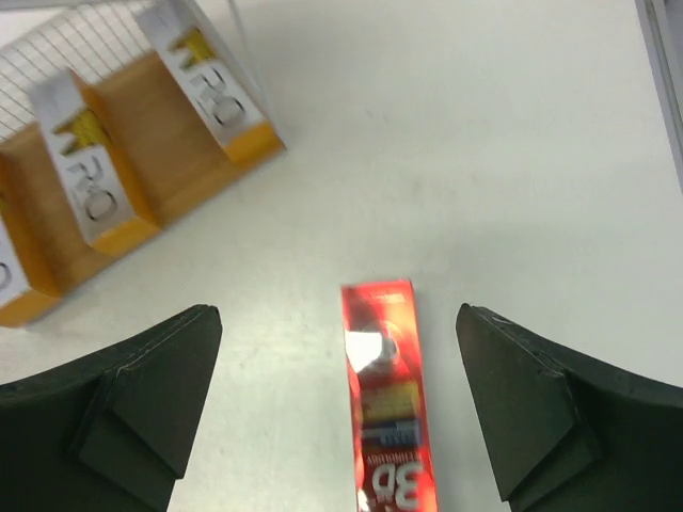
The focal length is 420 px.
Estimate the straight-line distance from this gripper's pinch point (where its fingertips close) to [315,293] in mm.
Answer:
220

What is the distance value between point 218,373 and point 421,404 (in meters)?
0.171

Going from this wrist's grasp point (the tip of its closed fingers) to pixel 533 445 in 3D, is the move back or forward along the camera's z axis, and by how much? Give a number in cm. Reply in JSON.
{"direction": "back", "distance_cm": 5.7}

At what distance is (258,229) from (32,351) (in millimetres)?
232

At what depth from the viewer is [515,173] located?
382 millimetres

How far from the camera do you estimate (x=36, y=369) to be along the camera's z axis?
37.1 cm

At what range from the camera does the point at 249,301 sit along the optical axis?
371mm

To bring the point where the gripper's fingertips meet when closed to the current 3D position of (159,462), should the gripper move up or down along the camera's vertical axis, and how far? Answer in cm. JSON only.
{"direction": "down", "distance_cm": 3.3}

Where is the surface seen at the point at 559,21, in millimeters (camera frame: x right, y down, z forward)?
(225, -237, 423)

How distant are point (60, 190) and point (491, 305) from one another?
416 mm

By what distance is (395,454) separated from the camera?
291 mm

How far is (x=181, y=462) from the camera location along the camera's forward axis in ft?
0.386

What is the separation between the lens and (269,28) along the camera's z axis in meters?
0.452

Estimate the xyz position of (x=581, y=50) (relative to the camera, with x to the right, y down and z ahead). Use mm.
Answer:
(240, -202, 412)

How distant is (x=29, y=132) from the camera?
42.7 centimetres

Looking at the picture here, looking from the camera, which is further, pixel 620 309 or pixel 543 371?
pixel 620 309

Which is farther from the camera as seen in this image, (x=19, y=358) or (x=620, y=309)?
(x=19, y=358)

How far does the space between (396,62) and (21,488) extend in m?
0.444

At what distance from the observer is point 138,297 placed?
382mm

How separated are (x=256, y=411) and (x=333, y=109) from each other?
0.952 feet

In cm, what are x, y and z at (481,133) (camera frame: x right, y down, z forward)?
(13.5, -11.4, 39.6)

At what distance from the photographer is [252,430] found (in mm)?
341

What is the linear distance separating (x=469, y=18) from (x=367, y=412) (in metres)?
0.400

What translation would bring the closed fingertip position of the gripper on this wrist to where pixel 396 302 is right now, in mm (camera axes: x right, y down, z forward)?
(46, 17, 170)

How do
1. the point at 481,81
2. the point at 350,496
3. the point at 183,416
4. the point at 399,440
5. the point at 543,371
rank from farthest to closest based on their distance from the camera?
the point at 481,81 → the point at 350,496 → the point at 399,440 → the point at 183,416 → the point at 543,371

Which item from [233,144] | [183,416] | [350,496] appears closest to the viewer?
[183,416]

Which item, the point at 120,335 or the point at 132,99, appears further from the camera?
the point at 132,99
